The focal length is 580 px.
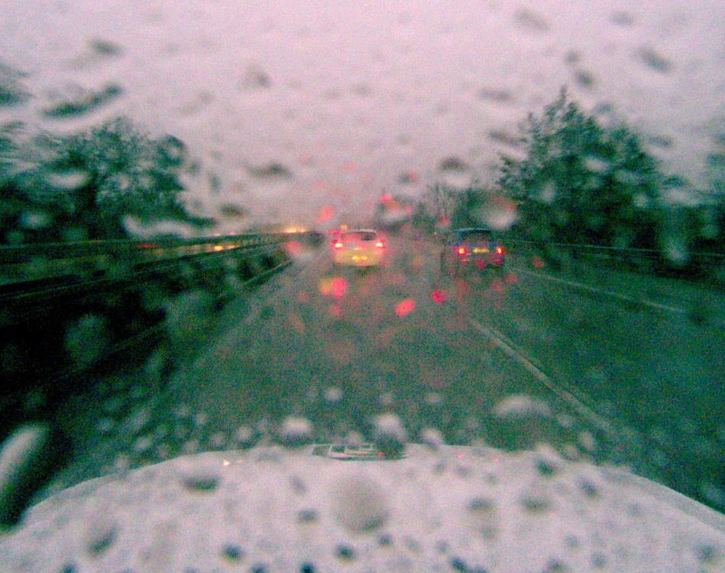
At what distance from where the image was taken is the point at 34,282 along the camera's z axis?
7.25m

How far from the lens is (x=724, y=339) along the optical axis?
25.0 ft

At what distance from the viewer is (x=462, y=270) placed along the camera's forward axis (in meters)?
17.5

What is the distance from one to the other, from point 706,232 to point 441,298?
48.0ft

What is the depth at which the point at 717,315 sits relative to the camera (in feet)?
32.0

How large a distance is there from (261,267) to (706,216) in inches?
735

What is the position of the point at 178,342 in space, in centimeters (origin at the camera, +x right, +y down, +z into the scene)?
(-250, 73, 789)

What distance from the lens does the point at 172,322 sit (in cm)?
899

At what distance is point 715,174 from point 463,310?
1461 centimetres

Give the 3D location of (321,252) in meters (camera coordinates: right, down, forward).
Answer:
(-1.33, -1.06, 18.13)

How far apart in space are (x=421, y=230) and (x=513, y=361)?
37.3 ft

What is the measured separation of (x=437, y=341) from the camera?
753 centimetres

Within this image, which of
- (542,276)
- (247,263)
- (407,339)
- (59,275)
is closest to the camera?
(407,339)

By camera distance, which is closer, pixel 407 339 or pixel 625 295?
pixel 407 339

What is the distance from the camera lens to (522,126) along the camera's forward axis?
42238 millimetres

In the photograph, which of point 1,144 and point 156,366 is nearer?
point 156,366

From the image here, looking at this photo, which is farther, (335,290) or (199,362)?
(335,290)

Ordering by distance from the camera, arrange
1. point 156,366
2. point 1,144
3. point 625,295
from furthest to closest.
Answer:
point 1,144 > point 625,295 > point 156,366

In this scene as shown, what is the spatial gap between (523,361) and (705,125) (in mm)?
22911

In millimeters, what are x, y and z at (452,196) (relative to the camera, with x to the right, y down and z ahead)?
(2711, -2723, 17404)

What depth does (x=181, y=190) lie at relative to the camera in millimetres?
12290

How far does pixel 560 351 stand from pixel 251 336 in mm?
4040

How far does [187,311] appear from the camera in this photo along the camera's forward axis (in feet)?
31.8
